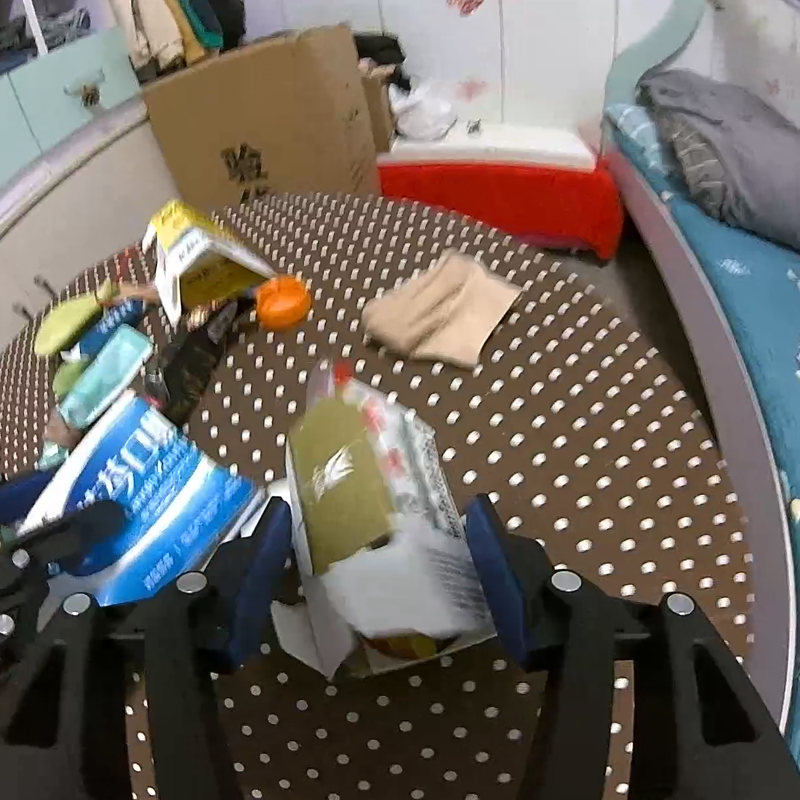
Query: What's the actual width across the beige cloth @ x=444, y=314?
Result: about 4.4 cm
Query: how far away is the beige cloth @ x=444, y=314 from the camera in this shot
Result: about 16.8 cm
